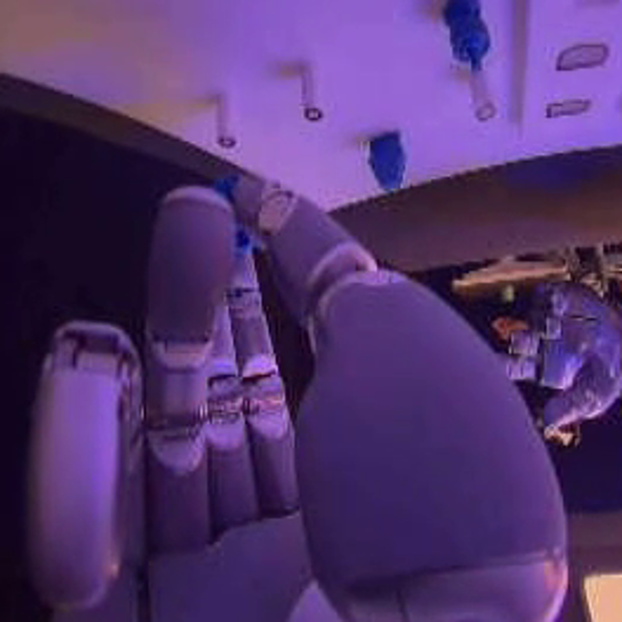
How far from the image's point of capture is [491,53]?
10.5 centimetres

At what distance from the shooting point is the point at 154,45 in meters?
0.093

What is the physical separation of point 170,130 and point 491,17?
14.7cm

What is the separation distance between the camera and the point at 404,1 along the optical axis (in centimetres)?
8.8

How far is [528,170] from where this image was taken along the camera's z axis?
0.208 m

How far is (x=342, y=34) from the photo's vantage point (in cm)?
10.3

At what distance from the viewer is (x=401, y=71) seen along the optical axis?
0.122 metres

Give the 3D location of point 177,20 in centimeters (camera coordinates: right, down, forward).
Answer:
(-4.5, -7.9, 8.6)

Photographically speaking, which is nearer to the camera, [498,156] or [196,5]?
[196,5]

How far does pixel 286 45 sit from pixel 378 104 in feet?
0.188

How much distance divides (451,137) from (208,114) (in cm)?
13.8

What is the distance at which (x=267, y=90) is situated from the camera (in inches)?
5.09

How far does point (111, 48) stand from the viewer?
3.45 inches

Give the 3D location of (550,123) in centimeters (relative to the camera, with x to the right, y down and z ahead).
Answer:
(13.2, -8.5, 13.6)

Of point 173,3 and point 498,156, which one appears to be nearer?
point 173,3

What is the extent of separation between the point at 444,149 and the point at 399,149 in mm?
39

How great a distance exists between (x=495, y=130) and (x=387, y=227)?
19.3 centimetres

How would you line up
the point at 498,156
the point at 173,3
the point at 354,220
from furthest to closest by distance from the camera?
the point at 354,220 → the point at 498,156 → the point at 173,3

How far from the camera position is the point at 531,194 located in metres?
0.250

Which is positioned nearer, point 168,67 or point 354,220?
point 168,67

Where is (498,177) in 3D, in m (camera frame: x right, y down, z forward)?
(0.152, -0.088, 0.226)

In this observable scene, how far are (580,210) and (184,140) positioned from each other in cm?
38.7

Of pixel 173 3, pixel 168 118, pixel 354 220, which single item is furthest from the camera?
pixel 354 220
